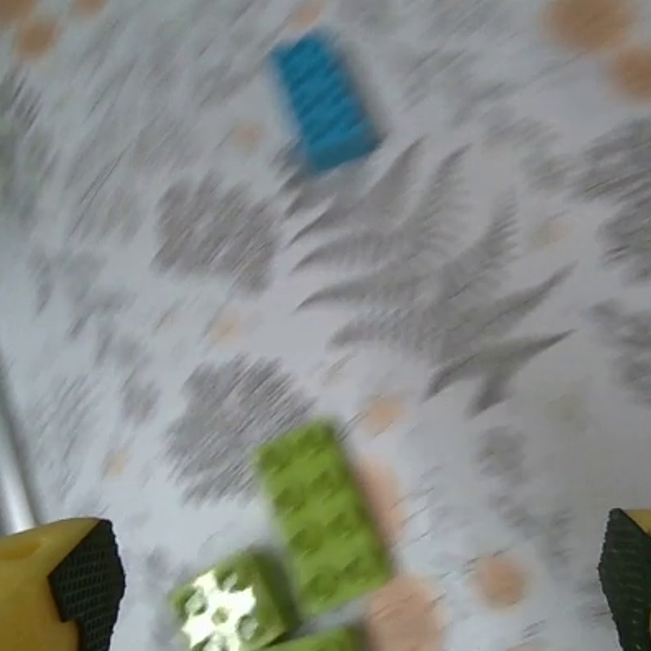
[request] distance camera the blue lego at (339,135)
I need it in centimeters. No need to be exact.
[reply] The camera is 28 centimeters from the blue lego at (339,135).
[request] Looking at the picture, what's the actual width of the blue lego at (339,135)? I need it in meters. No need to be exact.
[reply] I'd say 0.03 meters.
